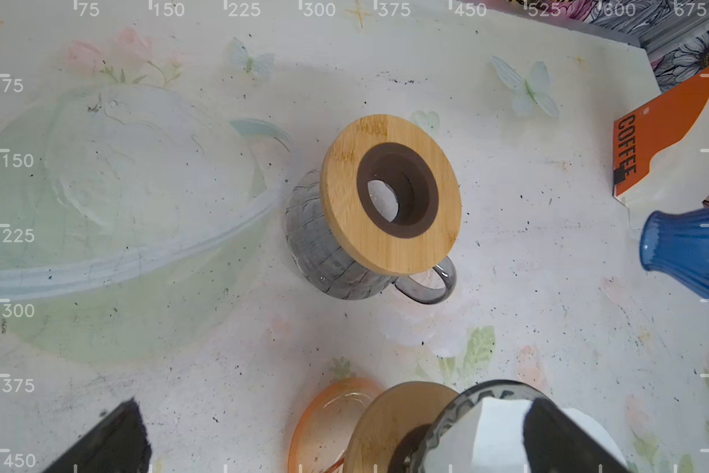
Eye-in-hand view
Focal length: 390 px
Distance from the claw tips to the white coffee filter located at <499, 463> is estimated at nine centimetres.
